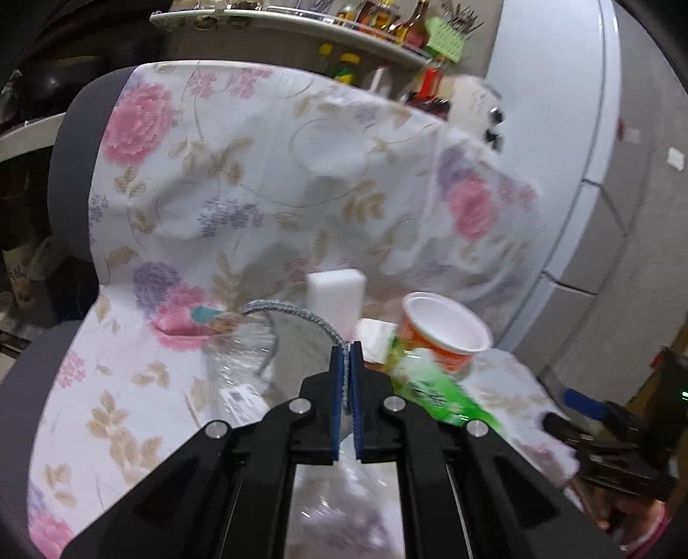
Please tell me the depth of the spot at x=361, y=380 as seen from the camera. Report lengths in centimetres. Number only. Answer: 9.5
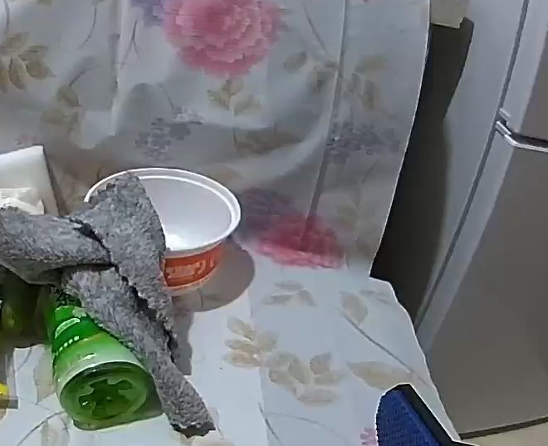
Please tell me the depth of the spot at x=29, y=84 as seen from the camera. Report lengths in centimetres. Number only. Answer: 44.3
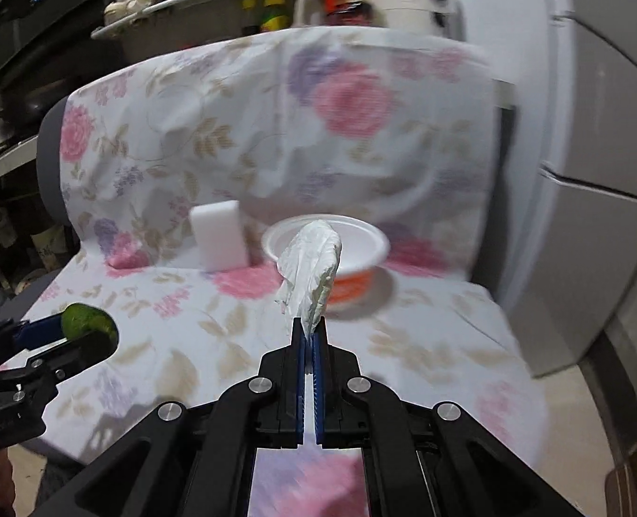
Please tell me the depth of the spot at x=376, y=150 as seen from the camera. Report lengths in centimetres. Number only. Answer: 36.3
